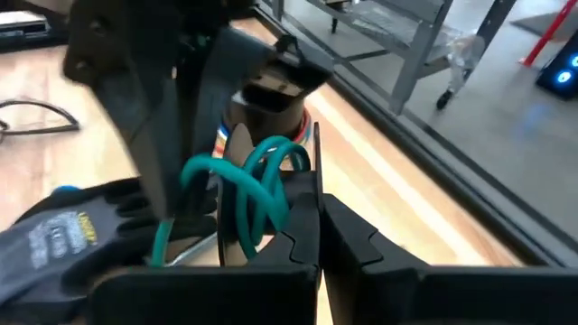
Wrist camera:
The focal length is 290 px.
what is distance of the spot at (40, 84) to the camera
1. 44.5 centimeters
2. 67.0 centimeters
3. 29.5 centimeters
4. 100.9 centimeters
1. 44.5 centimeters
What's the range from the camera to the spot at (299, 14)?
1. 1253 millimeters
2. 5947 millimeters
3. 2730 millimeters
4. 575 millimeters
3. 2730 millimeters
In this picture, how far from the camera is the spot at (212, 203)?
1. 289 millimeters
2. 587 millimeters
1. 289 millimeters
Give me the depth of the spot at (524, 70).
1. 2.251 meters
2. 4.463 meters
1. 2.251 meters
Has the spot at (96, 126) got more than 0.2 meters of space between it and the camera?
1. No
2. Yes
2. Yes
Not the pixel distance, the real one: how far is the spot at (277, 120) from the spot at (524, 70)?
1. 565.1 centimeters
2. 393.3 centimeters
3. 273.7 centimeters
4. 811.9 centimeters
3. 273.7 centimeters
